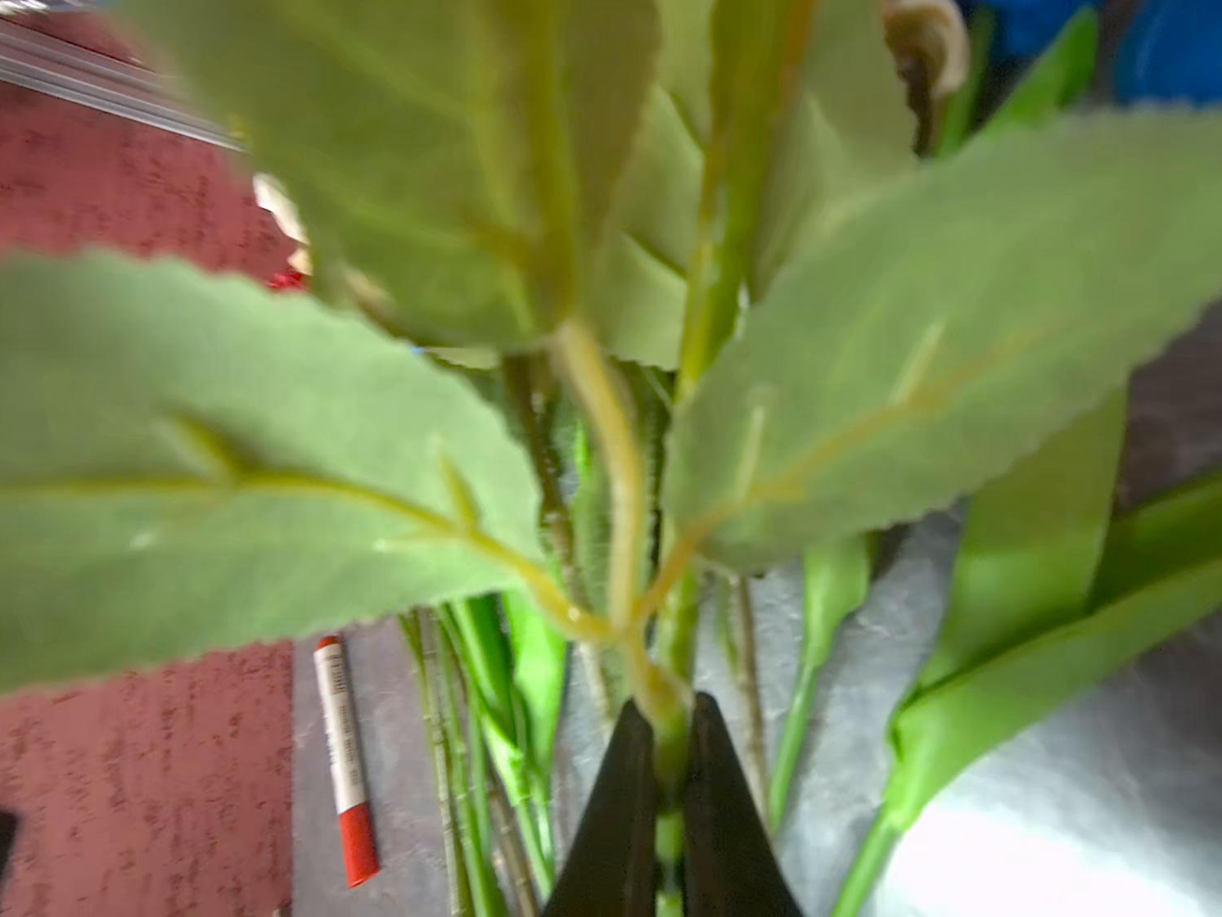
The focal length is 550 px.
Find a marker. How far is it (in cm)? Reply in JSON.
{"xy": [348, 775], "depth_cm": 35.7}
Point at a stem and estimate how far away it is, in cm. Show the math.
Location: (795, 730)
Endpoints: (772, 818), (812, 666)
Span in pixels = √((812 - 772)² + (818 - 666)²) = 157 px
True span ≈ 4.3 cm
Distance = focal length × true span / span in pixels = 550 × 4.3 / 157 = 15.1 cm
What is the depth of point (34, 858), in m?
0.425
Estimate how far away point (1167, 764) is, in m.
0.094
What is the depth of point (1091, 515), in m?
0.094
